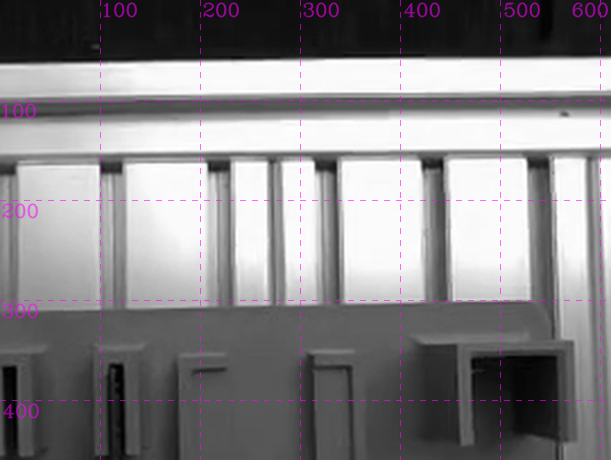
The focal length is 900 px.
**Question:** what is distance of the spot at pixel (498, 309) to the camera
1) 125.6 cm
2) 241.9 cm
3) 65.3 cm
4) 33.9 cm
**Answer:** 4

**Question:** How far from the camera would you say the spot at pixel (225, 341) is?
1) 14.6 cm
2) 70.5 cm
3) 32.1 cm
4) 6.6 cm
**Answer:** 3

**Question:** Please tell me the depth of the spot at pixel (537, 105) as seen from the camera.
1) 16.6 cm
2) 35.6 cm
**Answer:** 2

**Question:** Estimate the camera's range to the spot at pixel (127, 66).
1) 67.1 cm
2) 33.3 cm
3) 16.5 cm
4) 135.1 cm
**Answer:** 2

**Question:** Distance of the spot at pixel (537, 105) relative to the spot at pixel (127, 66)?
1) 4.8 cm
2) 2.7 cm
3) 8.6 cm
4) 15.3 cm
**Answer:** 4

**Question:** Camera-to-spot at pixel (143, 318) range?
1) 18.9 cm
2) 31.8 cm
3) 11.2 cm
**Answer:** 2

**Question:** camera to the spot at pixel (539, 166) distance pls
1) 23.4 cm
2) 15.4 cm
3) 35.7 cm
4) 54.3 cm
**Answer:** 3

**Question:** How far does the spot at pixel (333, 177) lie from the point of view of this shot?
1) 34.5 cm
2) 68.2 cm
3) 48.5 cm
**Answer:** 1

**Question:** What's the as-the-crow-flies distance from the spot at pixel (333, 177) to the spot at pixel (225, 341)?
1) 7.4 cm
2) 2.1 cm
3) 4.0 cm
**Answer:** 1

